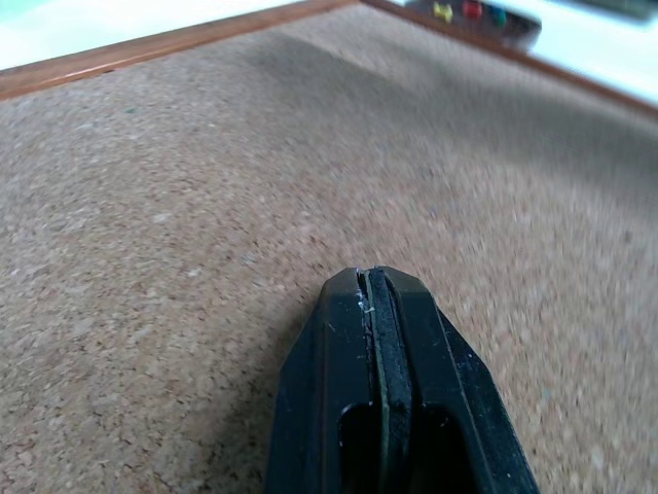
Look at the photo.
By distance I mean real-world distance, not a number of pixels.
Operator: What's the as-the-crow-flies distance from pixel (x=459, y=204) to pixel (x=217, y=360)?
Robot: 9.7 cm.
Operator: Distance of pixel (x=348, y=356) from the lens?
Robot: 6.4 cm.
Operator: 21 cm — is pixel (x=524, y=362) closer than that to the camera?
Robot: Yes.
